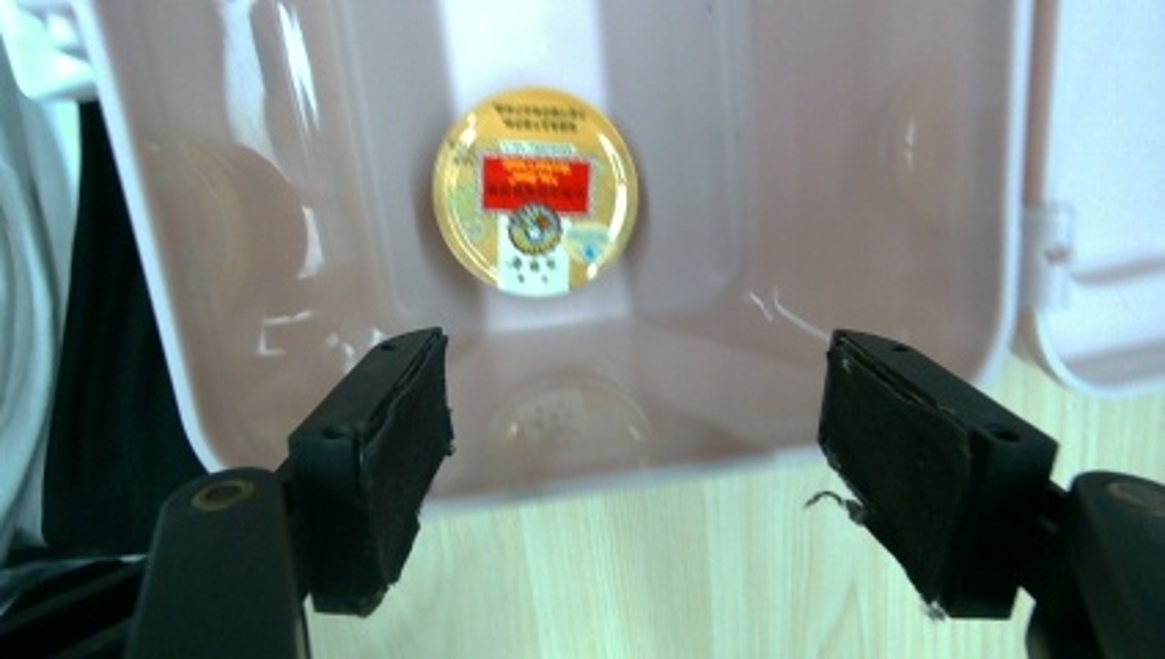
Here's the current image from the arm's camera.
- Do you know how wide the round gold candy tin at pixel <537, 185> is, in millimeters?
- I'd estimate 68 mm.
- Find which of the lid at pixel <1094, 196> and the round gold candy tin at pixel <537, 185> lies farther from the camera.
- The round gold candy tin is the more distant one.
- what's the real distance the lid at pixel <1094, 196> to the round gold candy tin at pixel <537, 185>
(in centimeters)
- approx 15.6 cm
